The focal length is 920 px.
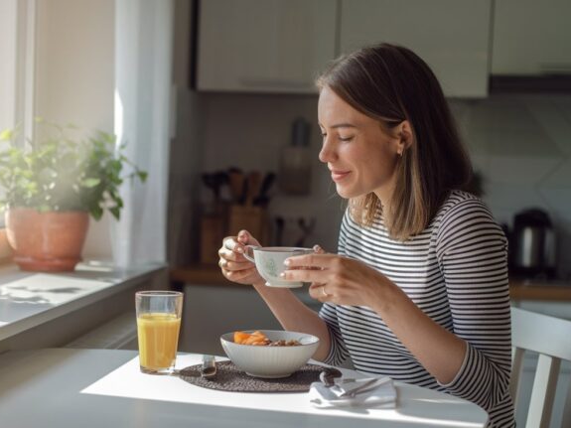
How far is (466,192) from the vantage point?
161 centimetres

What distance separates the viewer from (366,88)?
1549 mm

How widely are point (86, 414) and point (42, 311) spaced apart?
0.54 m

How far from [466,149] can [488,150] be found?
1914mm

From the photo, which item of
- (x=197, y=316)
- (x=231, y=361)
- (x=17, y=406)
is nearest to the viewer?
(x=17, y=406)

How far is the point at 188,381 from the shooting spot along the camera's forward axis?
1359 millimetres

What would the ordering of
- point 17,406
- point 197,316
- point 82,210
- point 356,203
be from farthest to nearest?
point 197,316 → point 82,210 → point 356,203 → point 17,406

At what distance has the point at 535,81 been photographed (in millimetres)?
3152

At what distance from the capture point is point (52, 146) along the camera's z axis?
2.29m

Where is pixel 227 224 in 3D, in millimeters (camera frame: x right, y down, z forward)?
(-214, 41, 3415)

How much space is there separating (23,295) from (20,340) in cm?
17

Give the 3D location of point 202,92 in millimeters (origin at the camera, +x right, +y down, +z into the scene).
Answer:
(-322, -468, 3554)

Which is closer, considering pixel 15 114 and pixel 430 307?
pixel 430 307

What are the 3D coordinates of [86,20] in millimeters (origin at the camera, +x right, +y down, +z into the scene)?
(-583, -569, 2693)

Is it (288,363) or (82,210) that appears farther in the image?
(82,210)

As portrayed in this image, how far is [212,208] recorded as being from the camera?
352 cm

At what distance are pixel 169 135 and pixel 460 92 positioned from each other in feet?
3.35

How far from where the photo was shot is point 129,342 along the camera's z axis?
225 cm

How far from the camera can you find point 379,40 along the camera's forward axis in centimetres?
323

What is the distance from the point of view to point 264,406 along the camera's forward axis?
1.24 metres

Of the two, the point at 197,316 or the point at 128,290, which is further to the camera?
the point at 197,316

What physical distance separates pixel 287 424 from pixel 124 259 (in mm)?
1474

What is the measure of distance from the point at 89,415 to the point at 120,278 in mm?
1158
